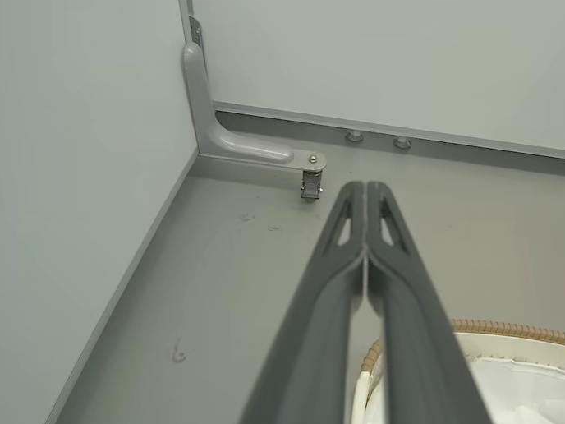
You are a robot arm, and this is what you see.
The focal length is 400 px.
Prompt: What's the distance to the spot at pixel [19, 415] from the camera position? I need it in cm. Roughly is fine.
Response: 37 centimeters

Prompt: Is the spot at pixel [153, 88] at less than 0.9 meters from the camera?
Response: yes

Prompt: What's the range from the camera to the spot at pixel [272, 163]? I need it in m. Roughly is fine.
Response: 0.66 meters

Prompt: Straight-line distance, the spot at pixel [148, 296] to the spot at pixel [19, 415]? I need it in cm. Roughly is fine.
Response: 23 centimeters

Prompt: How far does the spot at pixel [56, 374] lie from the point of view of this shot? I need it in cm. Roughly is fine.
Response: 41 centimeters

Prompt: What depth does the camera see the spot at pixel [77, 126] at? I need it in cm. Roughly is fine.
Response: 37 centimeters

